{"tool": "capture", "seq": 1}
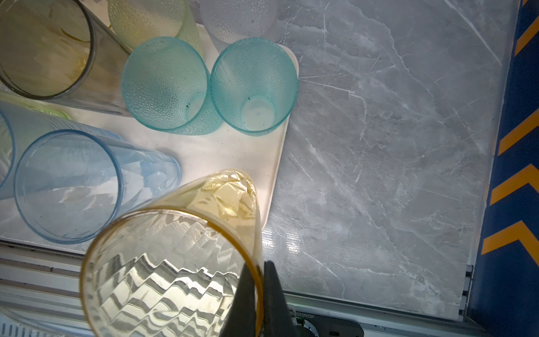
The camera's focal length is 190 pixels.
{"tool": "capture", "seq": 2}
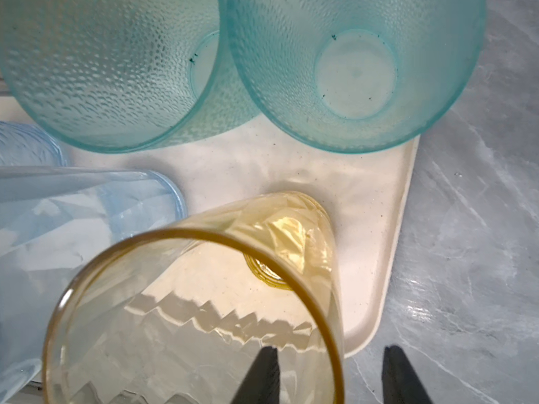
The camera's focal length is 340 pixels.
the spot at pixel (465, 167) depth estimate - 20.2 centimeters
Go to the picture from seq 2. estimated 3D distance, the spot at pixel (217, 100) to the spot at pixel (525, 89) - 18.8 centimeters
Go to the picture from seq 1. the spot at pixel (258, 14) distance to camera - 18.5 centimeters
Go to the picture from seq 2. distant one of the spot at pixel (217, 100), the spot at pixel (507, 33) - The spot at pixel (507, 33)
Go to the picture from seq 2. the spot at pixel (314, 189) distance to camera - 22.6 centimeters
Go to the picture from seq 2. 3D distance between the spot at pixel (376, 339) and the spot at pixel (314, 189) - 10.6 centimeters
